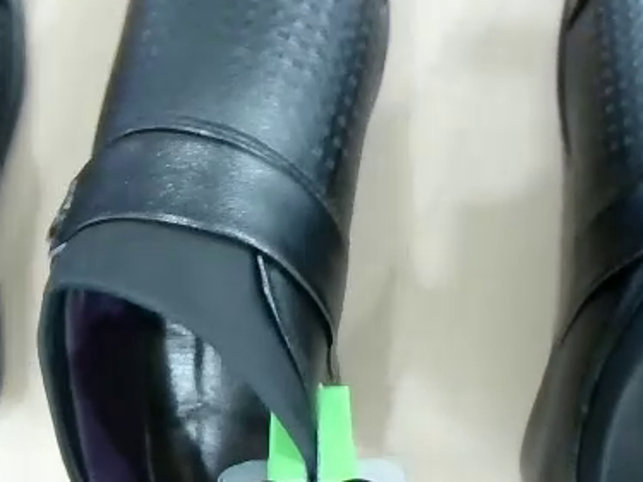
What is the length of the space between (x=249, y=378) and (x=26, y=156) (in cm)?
17.6

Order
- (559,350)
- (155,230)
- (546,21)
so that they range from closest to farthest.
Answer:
(155,230), (559,350), (546,21)

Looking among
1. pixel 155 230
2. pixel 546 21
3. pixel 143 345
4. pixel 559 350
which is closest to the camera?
pixel 155 230

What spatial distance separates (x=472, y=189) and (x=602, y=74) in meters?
0.07

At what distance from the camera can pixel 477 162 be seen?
0.22 metres

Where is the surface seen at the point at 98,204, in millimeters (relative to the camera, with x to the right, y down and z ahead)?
(-46, -8, 124)

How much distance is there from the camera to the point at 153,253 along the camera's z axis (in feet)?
0.38

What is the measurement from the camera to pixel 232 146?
0.429 feet

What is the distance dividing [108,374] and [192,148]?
0.06 metres

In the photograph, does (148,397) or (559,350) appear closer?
(148,397)

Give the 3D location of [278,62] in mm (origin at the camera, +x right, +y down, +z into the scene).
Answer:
(-10, -42, 143)

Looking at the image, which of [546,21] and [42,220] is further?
[42,220]

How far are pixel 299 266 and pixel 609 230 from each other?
8.9 cm

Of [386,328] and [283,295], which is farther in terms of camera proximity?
[386,328]

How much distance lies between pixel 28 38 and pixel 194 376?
16.9cm

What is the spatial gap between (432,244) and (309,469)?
13.0 centimetres

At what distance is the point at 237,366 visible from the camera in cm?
11.3

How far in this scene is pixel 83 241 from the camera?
0.393 ft

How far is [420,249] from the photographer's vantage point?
0.753 feet

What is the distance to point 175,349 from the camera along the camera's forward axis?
14.8cm

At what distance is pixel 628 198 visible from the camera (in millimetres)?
154

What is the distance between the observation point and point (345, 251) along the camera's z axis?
150 mm

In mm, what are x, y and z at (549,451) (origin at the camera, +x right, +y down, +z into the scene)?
(70, 64, 173)
